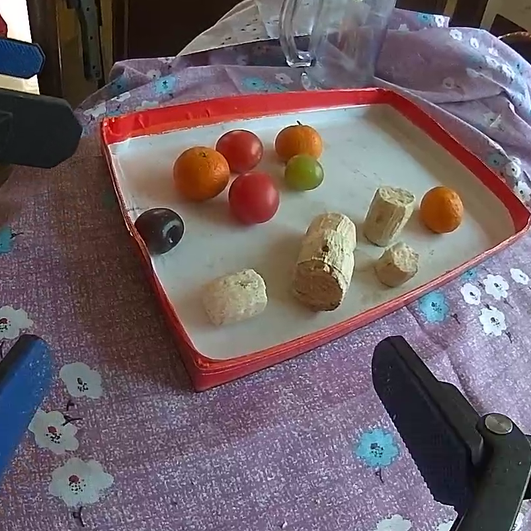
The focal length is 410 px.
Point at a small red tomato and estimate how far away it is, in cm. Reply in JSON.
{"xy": [252, 193], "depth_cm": 24.8}
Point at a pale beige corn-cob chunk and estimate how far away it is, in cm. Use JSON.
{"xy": [322, 270], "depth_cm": 20.1}
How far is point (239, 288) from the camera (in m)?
0.20
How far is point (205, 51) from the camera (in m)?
0.48
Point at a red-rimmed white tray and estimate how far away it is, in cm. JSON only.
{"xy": [381, 139], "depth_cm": 35.7}
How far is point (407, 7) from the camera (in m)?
1.26
